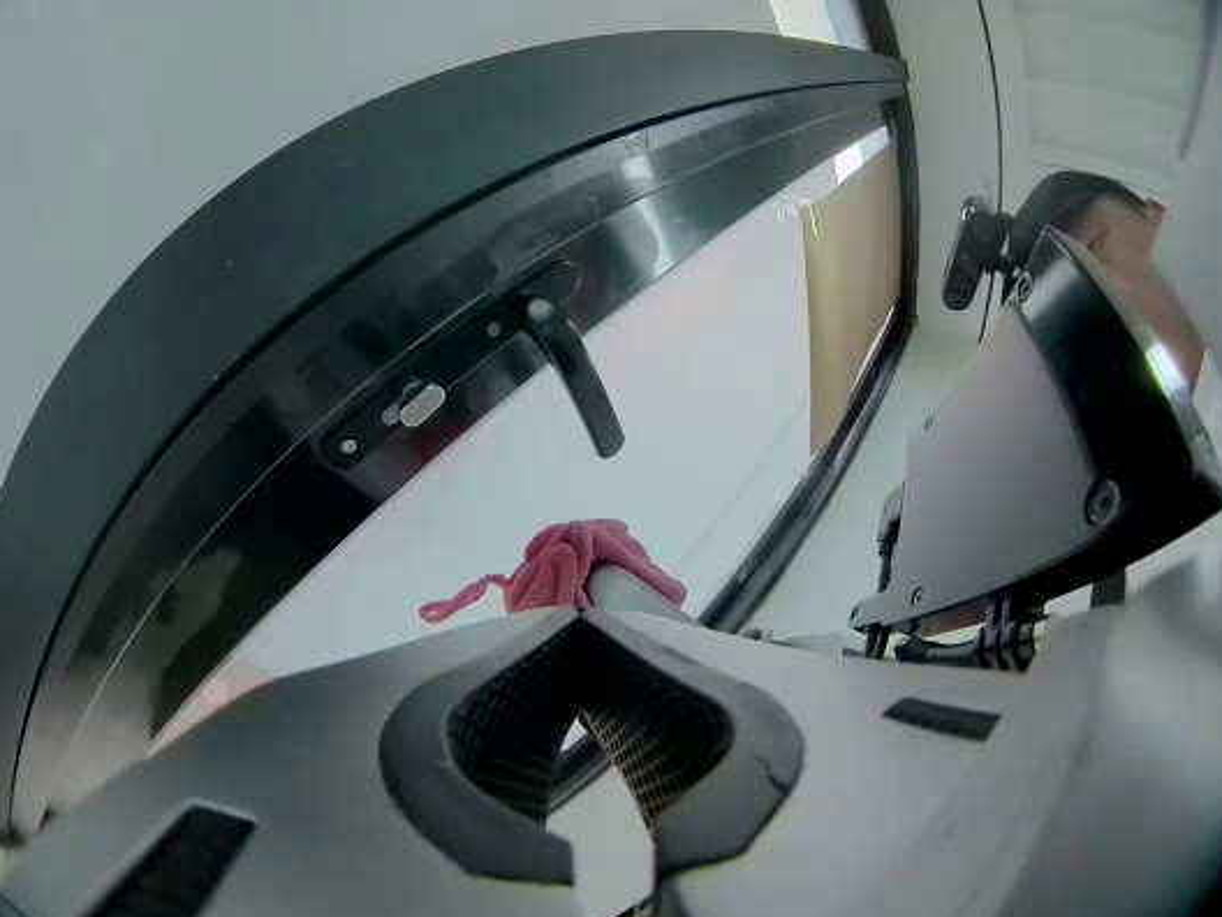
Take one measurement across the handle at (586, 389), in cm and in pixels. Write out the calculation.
Physical size ~ 11.7 cm
Opposite edges: (534, 297), (619, 448)
Size in pixels = sqrt((619 - 534)**2 + (448 - 297)**2) = 173 px
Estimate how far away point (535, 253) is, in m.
0.194
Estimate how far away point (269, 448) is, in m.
0.143
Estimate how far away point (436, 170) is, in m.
0.140
